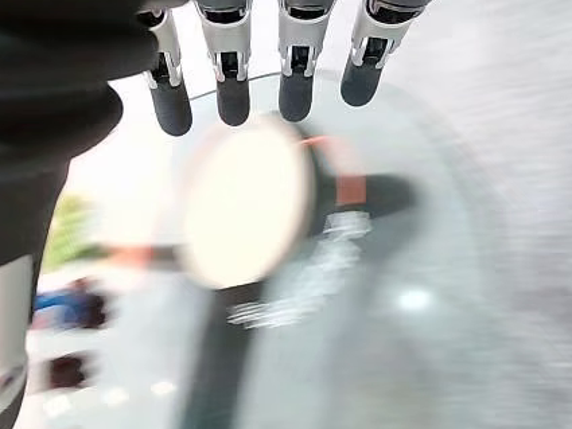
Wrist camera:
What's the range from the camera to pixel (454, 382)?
685 mm

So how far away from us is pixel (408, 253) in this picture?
768 mm

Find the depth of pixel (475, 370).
668 mm

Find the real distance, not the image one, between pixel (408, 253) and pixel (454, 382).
214 mm

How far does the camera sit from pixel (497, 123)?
704 mm

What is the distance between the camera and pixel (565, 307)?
609 mm

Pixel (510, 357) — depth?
640 mm

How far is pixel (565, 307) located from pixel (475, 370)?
156 mm

